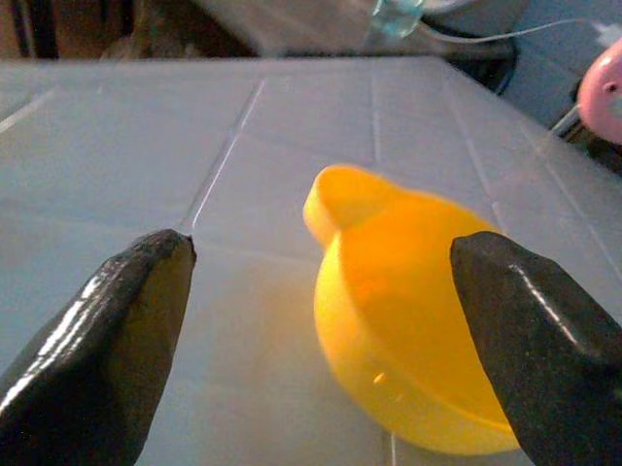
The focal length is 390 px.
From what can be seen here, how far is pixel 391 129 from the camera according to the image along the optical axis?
0.316 m

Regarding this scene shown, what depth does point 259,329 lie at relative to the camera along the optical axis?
15.1cm

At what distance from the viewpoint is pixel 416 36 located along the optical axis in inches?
21.67

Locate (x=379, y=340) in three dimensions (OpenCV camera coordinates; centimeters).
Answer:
(2.0, 3.3, 11.1)

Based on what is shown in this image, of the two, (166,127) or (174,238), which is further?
(166,127)

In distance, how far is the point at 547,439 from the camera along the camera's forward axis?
6.2 centimetres

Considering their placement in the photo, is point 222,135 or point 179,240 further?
point 222,135

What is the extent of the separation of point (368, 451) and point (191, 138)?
6.90 inches

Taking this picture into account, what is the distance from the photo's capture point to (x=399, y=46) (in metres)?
0.496

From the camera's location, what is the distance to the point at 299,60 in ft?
1.142

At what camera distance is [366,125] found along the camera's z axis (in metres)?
0.306

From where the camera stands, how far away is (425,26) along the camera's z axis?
56.0 cm

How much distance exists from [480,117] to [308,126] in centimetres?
23.7

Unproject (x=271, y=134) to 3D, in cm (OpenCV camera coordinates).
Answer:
(-2.5, -5.7, 24.9)

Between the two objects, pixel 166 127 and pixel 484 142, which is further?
pixel 484 142

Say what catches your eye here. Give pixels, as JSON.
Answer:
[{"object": "bowl", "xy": [417, 312]}]

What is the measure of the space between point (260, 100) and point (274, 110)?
0.50 inches

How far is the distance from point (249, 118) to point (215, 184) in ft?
0.238
